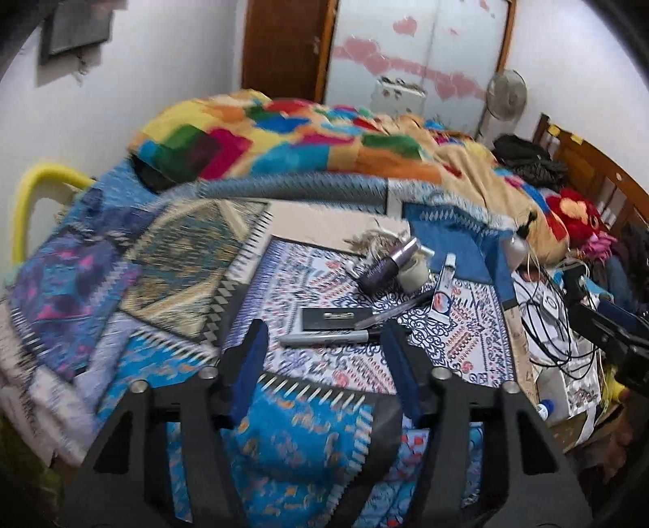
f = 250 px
Is the patterned blue bedspread near (325, 358) less than 44cm out from the lens? Yes.
Compare point (277, 366) with the white squeeze tube near (444, 286): which one is closer to the camera? Point (277, 366).
Can you tell me which is farther away, point (427, 293) or point (376, 409)? Point (427, 293).
I want to know how far point (485, 136) is from the camera. Round it. ~154cm.
Seen from the camera, which is farther off, point (454, 132) or point (358, 336)? Point (454, 132).
the depth at point (218, 85)? Round it. ~180cm.
